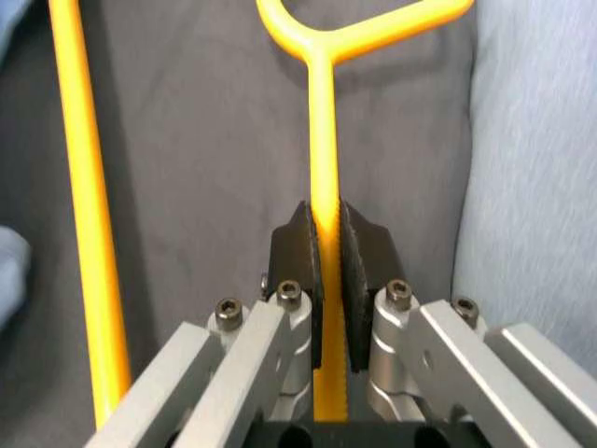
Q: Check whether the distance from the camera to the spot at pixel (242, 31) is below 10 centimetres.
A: no
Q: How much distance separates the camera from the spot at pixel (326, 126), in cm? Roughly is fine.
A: ~13 centimetres
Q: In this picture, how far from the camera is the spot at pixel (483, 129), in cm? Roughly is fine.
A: ~16 centimetres
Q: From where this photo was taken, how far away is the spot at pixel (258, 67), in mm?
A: ~173 millimetres
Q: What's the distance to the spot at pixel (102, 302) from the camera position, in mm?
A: ~108 millimetres
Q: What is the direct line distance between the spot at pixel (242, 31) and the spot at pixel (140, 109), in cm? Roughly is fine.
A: ~7 centimetres
